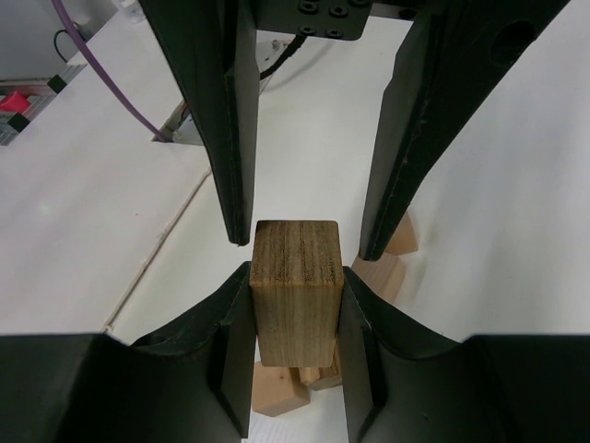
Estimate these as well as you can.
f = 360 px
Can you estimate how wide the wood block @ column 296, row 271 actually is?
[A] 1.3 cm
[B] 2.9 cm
B
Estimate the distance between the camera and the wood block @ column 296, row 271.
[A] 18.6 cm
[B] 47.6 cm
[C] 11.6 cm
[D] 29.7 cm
C
